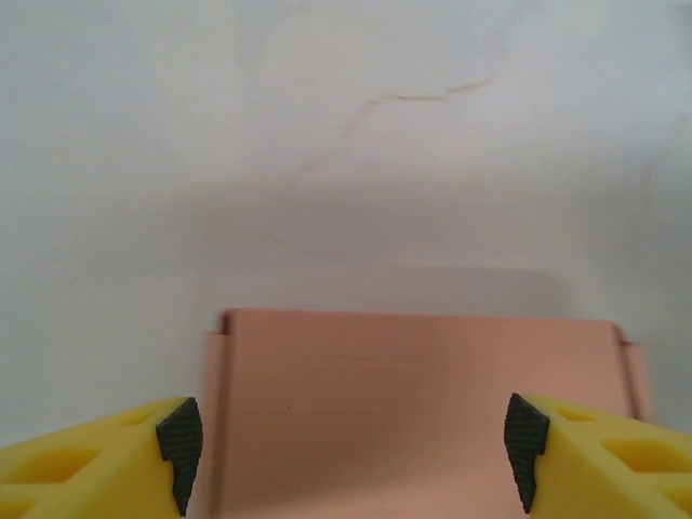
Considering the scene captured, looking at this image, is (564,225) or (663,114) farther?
(663,114)

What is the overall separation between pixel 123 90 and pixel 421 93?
14.4cm

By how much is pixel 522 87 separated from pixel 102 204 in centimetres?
22.0

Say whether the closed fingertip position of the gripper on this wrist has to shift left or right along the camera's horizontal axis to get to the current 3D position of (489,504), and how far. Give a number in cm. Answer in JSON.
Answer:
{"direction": "right", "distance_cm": 4.6}

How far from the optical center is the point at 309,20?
221 mm

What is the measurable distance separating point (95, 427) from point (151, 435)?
11mm

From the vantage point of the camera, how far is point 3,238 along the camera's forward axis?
0.551 ft

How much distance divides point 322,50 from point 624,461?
0.694 feet

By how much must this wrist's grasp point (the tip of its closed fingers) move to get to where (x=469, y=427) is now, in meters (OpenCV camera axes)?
(0.041, 0.023, 0.052)

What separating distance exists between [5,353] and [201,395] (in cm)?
7.4

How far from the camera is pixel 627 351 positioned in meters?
0.16

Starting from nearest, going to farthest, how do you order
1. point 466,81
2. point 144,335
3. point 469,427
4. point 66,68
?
1. point 469,427
2. point 144,335
3. point 66,68
4. point 466,81

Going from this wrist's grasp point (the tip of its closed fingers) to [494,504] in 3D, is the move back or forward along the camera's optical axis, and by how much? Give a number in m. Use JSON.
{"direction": "forward", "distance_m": 0.047}

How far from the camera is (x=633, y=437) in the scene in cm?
7.0

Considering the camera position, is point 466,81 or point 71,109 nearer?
point 71,109

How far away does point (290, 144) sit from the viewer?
200 mm

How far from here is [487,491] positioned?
14.1 centimetres

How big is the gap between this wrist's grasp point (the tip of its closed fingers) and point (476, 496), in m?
0.08

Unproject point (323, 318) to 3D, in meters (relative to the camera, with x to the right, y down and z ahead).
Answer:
(-0.008, 0.021, 0.151)

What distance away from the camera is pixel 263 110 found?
202 mm

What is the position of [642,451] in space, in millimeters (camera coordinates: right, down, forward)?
(49, 32, 70)

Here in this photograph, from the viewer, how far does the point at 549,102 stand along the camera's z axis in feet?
0.77

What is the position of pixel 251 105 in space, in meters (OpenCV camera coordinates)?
(-0.045, -0.073, 0.202)

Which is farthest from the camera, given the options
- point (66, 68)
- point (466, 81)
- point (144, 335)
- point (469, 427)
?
point (466, 81)

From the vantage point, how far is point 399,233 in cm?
19.8

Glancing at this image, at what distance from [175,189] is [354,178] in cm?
8.0

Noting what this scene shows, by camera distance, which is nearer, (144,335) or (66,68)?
(144,335)
